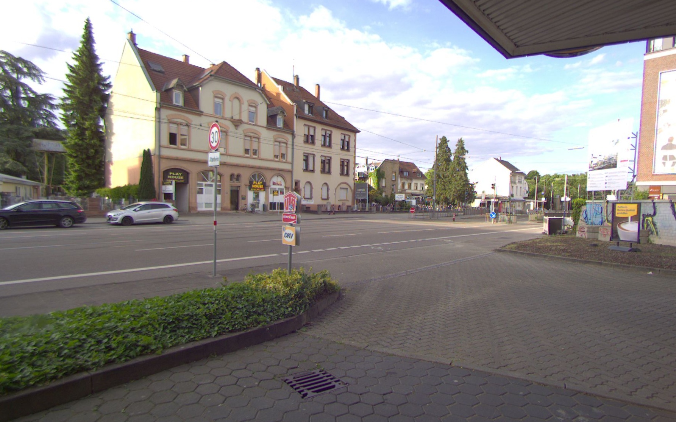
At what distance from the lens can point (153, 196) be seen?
3086cm

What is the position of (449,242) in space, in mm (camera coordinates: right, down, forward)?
(5046, 1379, 16888)

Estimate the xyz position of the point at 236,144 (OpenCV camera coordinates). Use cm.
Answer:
(-1057, -658, 3887)

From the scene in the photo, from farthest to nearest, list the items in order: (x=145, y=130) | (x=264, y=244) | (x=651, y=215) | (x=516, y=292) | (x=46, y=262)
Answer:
1. (x=145, y=130)
2. (x=651, y=215)
3. (x=264, y=244)
4. (x=46, y=262)
5. (x=516, y=292)

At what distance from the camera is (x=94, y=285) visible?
704cm

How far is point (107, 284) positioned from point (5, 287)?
76.8 inches

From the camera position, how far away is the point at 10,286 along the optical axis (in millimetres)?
7104

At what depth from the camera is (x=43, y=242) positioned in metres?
12.9

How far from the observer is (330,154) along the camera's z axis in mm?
50007

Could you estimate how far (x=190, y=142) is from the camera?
35099 mm

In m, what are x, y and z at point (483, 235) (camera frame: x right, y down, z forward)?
(7.87, 1.27, 20.12)

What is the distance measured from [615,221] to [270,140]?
35.2m

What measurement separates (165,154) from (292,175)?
1539 cm

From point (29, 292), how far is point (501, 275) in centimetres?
940

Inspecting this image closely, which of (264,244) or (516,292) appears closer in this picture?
(516,292)

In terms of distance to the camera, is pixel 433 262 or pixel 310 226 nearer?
pixel 433 262

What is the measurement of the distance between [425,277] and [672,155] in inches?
1382

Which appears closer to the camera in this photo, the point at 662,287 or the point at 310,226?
the point at 662,287

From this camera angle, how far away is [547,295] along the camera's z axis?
6.63 meters

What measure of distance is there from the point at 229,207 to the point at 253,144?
725 centimetres

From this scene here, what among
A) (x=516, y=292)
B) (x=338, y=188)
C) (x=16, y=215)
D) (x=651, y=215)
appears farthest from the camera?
(x=338, y=188)

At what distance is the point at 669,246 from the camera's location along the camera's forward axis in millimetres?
13147

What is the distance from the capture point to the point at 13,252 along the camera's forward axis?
10.6 metres
